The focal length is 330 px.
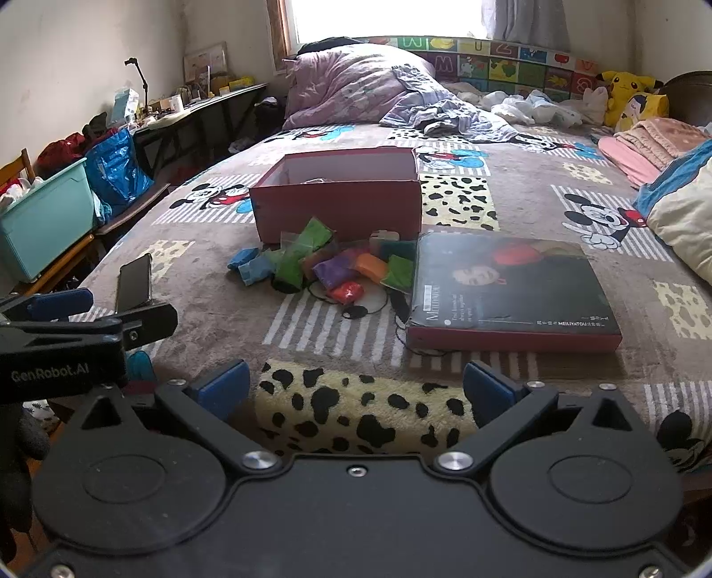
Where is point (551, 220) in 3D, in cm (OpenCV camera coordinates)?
(39.0, -13.5, 57.6)

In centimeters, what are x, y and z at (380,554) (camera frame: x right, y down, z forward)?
(0.3, 3.8, 3.6)

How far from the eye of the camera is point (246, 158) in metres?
1.08

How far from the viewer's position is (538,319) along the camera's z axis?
1.155 ft

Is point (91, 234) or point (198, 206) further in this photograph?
point (91, 234)

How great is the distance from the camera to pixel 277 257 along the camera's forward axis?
524 millimetres

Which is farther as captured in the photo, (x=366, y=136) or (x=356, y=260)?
(x=366, y=136)

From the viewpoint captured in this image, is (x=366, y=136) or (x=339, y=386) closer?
(x=339, y=386)

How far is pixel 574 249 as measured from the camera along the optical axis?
0.45m

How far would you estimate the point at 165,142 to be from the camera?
1277 millimetres

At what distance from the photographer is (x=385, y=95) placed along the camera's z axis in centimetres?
126.6

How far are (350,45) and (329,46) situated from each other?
110mm

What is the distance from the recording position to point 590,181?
2.392 ft

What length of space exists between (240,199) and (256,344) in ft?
1.60

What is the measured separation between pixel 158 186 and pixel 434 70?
5.143 feet

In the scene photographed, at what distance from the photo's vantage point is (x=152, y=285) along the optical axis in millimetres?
520

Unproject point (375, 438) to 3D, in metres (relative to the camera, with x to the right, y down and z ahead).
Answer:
(0.019, 0.159, 0.322)

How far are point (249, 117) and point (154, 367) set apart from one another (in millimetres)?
2039

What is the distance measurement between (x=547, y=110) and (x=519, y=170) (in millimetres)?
787

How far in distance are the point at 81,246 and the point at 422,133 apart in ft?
4.59

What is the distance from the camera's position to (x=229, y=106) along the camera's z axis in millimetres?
1953

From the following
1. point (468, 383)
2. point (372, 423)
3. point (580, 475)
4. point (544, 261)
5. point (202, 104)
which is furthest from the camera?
point (202, 104)

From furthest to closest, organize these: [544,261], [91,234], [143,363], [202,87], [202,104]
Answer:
[202,87], [202,104], [91,234], [544,261], [143,363]
